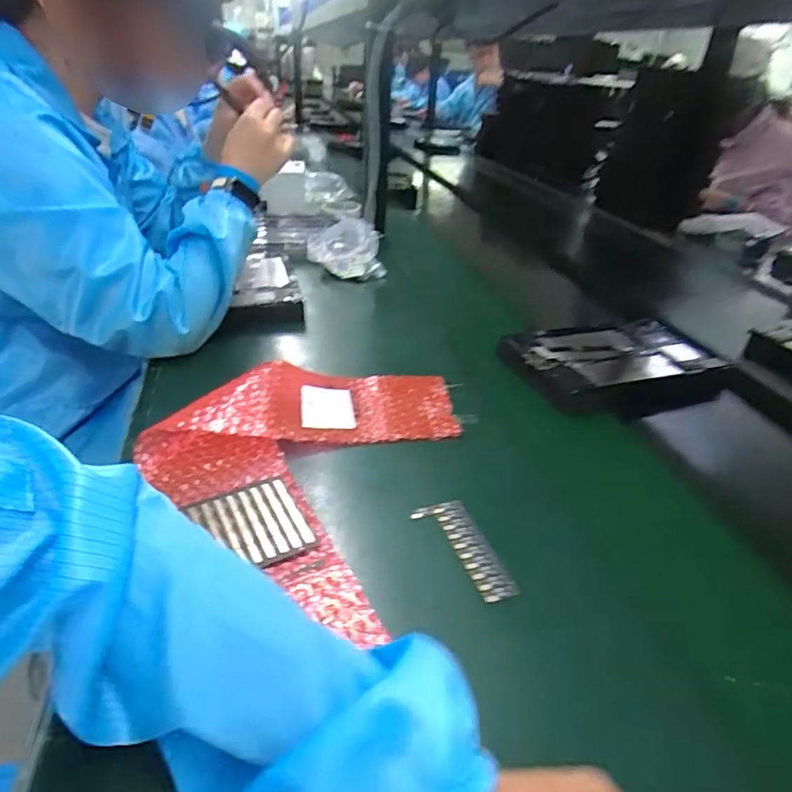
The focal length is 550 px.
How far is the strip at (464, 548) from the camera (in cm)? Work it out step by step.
Endpoints: (431, 505), (512, 597)
Actual size ≈ 9.3 cm
Apparent size = √((512 - 431)² + (597 - 505)²) = 123 px
Depth = focal length × actual size / apparent size = 550 × 9.3 / 123 = 41.6 cm
